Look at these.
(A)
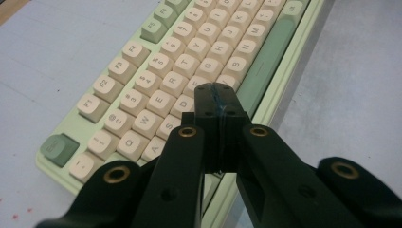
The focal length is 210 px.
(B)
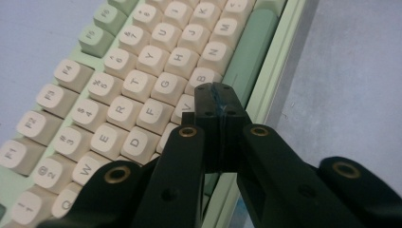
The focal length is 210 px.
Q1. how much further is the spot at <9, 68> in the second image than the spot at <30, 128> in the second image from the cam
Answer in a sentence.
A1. Taking the spot at <30, 128> in the second image as the reference, the spot at <9, 68> in the second image is farther away by 83 mm.

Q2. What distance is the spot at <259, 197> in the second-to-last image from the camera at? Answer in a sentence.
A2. The z-distance from the camera to the spot at <259, 197> in the second-to-last image is 72 mm.

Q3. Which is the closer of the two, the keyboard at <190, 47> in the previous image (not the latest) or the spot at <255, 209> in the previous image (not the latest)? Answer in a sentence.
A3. Looking at the keyboard at <190, 47> in the previous image (not the latest) and the spot at <255, 209> in the previous image (not the latest), the camera sits closer to the spot at <255, 209> in the previous image (not the latest).

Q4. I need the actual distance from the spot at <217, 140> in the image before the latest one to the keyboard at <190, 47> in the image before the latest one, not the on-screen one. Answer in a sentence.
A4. The distance from the spot at <217, 140> in the image before the latest one to the keyboard at <190, 47> in the image before the latest one is 107 mm.

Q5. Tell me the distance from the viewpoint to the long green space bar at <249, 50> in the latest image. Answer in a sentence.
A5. The distance between the lens and the long green space bar at <249, 50> in the latest image is 119 mm.

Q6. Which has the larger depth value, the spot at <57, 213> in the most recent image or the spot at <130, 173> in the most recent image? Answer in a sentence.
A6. Between the spot at <57, 213> in the most recent image and the spot at <130, 173> in the most recent image, the more distant from the lens is the spot at <57, 213> in the most recent image.

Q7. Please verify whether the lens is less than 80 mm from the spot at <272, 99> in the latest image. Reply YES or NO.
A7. NO

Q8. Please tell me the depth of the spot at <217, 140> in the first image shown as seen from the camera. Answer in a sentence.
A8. The range from the camera to the spot at <217, 140> in the first image shown is 88 mm.

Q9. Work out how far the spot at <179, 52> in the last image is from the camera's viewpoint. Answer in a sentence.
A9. From where the picture was taken, the spot at <179, 52> in the last image is about 126 mm away.

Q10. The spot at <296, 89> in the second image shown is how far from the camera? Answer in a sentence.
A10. Judging by eye, the spot at <296, 89> in the second image shown is 134 mm from the camera.

